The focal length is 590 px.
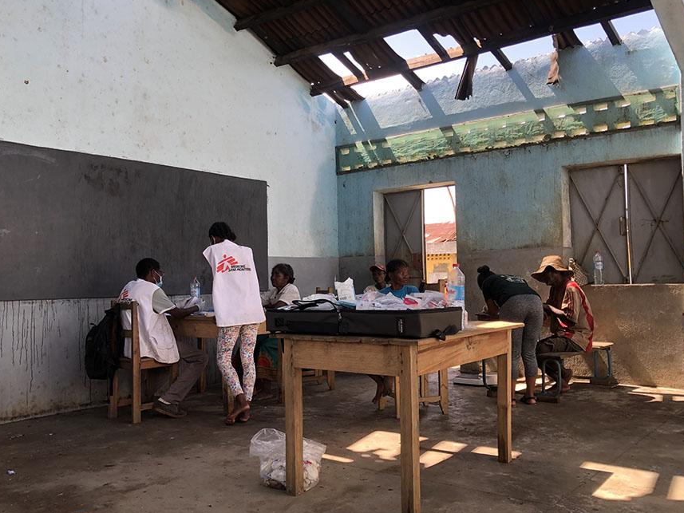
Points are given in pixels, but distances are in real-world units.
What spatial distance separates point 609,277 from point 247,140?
15.2 ft

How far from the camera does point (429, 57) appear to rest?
7.52 m

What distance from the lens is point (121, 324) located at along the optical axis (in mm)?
5199

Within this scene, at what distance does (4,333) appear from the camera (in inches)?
203

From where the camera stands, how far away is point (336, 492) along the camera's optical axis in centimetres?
325

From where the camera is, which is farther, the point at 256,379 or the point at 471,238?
the point at 471,238

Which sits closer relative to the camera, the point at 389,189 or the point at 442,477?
the point at 442,477

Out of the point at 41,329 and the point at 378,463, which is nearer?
the point at 378,463

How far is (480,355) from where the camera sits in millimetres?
3470

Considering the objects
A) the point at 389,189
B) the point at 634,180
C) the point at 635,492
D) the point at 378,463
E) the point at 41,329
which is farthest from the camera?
the point at 389,189

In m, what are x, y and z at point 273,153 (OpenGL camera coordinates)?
(-0.90, 1.36, -7.78)

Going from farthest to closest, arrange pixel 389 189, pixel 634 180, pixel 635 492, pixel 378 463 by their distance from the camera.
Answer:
1. pixel 389 189
2. pixel 634 180
3. pixel 378 463
4. pixel 635 492

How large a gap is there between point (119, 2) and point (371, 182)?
152 inches

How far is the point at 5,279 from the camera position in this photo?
5.18 m

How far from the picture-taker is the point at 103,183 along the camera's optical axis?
5.91 m

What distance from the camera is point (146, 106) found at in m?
6.31

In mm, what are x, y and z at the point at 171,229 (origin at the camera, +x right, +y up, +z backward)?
(-1879, 301, -6543)

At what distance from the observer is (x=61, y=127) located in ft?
18.4

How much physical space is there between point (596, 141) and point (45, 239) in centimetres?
580

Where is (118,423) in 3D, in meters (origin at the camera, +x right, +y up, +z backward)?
(-1.92, -1.43, -5.09)

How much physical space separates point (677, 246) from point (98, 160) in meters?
6.08

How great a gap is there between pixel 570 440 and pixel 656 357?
2524 millimetres

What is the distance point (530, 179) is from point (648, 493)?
447cm
